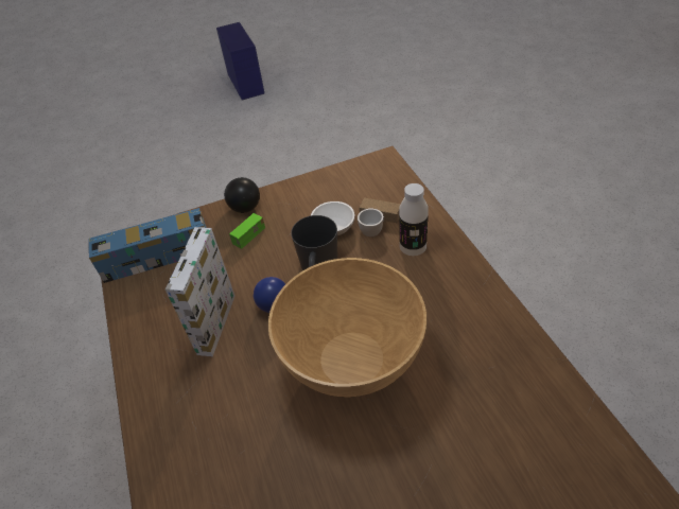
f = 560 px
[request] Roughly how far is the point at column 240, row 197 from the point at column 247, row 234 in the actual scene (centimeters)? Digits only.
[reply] 7.4
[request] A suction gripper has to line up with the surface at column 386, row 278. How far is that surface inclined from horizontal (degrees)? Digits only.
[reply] 78
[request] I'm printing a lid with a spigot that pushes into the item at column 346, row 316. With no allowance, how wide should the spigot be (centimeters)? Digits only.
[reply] 20.4
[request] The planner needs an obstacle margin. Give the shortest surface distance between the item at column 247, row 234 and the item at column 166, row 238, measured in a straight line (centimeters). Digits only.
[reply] 3.7
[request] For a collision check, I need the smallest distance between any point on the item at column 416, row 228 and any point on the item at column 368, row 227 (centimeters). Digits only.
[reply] 3.8
